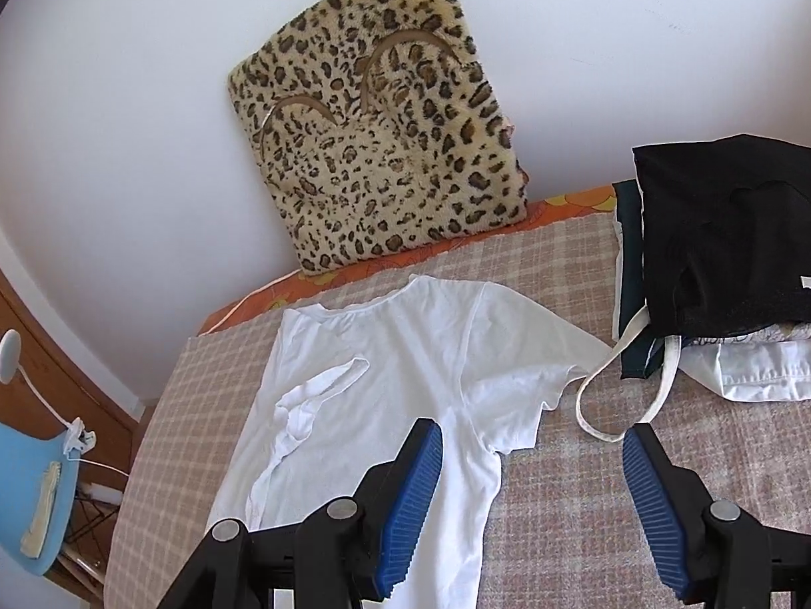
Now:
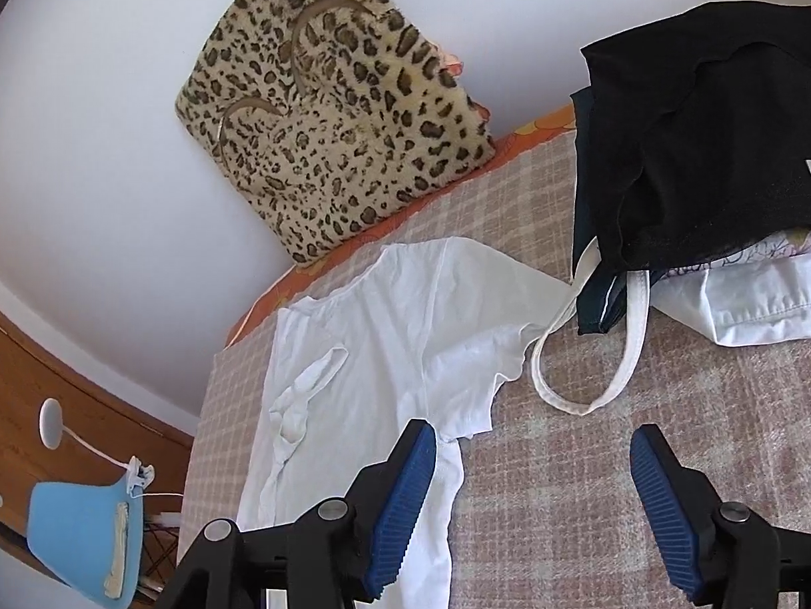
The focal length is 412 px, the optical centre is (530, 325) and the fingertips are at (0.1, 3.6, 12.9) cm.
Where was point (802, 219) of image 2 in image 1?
[794, 317]
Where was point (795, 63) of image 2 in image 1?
[804, 202]
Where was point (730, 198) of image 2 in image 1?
[748, 295]
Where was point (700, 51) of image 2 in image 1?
[736, 178]
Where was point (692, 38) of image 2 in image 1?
[729, 164]
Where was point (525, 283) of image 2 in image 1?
[563, 335]
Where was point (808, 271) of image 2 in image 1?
[789, 354]
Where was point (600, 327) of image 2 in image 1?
[644, 373]
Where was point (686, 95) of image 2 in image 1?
[722, 211]
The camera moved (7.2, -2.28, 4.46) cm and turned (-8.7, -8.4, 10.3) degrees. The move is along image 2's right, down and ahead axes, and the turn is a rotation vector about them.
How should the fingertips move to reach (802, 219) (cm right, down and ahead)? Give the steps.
In image 1: (794, 317)
Lens distortion: too large to triangulate
Estimated depth ≈ 14.7 cm
Right of the camera ≈ 11.9 cm
Down from the camera ≈ -4.6 cm
From the fingertips = (right, down, depth) − fingertips = (11.9, -4.6, 14.7) − (0.1, 3.6, 12.9) = (11.8, -8.2, 1.8) cm
Would the fingertips close on that exact spot? no
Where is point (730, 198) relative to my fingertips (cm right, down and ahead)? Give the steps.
In image 1: (748, 295)
Lens distortion: too large to triangulate
Estimated depth ≈ 15.8 cm
Right of the camera ≈ 8.7 cm
Down from the camera ≈ -5.5 cm
From the fingertips = (right, down, depth) − fingertips = (8.7, -5.5, 15.8) − (0.1, 3.6, 12.9) = (8.6, -9.1, 2.9) cm
Would the fingertips close on that exact spot? no
